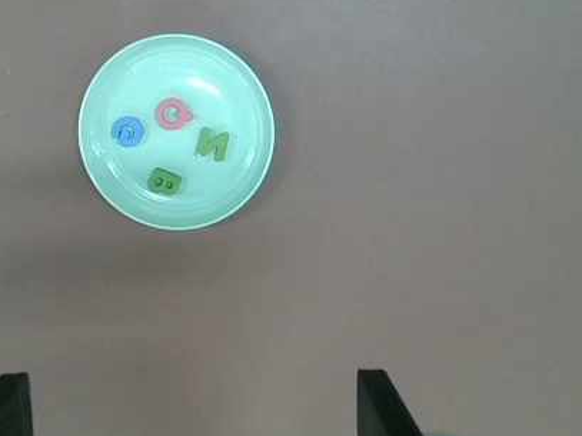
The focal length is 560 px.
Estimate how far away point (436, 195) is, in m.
0.586
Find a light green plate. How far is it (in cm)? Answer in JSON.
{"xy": [175, 120], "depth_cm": 57.7}
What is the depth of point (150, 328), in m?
0.622
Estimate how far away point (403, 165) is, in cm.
58.2
